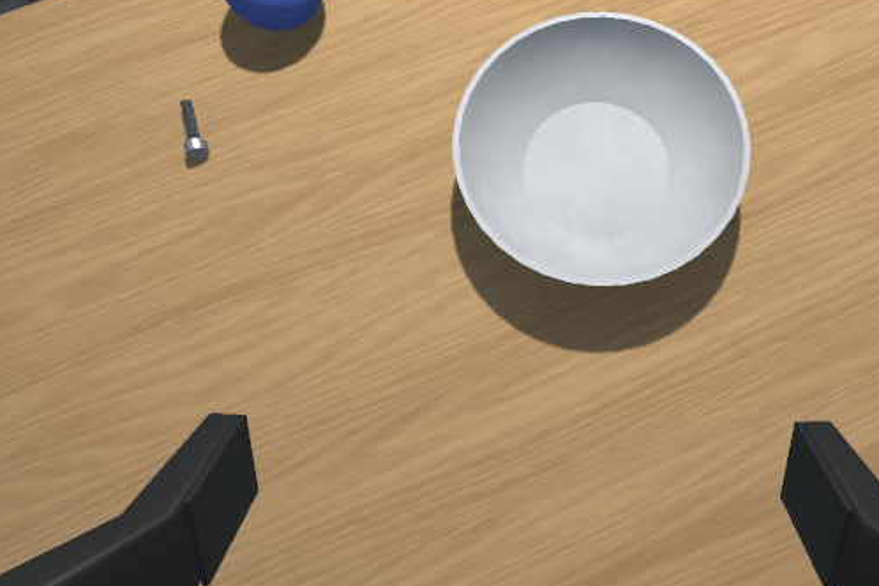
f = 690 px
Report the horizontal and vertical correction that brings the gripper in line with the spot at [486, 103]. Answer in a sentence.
You point straight at the spot at [486, 103] after moving 20mm to the left and 10mm up.
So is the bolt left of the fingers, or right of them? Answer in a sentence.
The bolt is positioned to the gripper's left.
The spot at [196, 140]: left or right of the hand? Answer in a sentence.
Relative to my fingers, the spot at [196, 140] is on my left.
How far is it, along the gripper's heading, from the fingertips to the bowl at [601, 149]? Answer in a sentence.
The remaining forward travel before the fingers are even with the bowl is 265mm.
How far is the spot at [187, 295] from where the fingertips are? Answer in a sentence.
Distance from the claw tips to the spot at [187, 295] is estimated at 294mm.
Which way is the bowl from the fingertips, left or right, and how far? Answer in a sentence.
In the left-right direction, the bowl is displaced from the claw by 38mm to the right.
